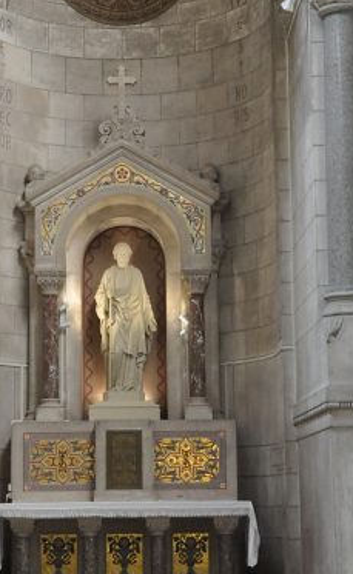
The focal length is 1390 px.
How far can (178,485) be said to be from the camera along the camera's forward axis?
16125mm

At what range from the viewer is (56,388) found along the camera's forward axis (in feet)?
56.6

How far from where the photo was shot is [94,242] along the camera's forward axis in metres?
18.5

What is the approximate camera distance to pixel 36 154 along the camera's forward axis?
18.4 m

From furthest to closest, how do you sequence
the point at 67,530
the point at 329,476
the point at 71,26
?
1. the point at 71,26
2. the point at 67,530
3. the point at 329,476

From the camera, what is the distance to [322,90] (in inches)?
572

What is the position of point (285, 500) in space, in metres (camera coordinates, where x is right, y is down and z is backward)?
(1.27, 2.49, -16.30)

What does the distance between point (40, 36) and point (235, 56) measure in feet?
8.71

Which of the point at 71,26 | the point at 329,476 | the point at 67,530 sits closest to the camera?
the point at 329,476

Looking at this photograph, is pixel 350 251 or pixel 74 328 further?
pixel 74 328

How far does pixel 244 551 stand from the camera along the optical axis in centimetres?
1680

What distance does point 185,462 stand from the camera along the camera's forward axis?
1623 centimetres

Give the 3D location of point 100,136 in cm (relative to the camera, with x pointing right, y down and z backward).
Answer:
(-99, -198, -1813)

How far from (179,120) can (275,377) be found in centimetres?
410

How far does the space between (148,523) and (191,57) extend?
6.64 m

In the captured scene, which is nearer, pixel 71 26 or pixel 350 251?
pixel 350 251

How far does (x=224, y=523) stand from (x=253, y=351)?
8.86ft

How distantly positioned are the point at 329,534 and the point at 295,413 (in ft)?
8.11

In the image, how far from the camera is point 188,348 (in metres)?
17.4

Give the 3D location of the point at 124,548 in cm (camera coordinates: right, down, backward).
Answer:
(-60, 300, -1601)

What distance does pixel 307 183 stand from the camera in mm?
15097

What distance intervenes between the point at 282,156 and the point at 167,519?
15.1 ft

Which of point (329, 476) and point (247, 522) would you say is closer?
point (329, 476)
